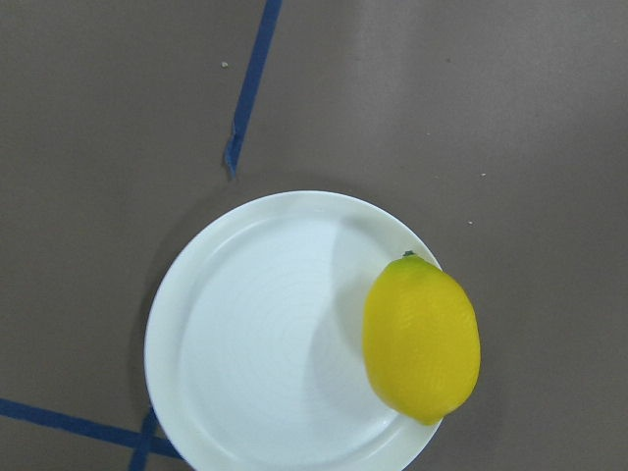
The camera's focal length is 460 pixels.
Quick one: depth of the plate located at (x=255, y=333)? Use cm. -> Maybe 28.9 centimeters.
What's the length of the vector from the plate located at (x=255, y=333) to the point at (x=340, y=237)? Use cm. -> Roughly 8.2 centimeters.
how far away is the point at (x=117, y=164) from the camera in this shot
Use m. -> Somewhere near 0.297 meters.
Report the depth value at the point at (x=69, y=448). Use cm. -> 28.9 centimeters.
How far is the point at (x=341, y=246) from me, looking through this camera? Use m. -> Estimated at 0.295 meters.
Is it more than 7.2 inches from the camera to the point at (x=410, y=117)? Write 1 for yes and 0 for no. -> 1
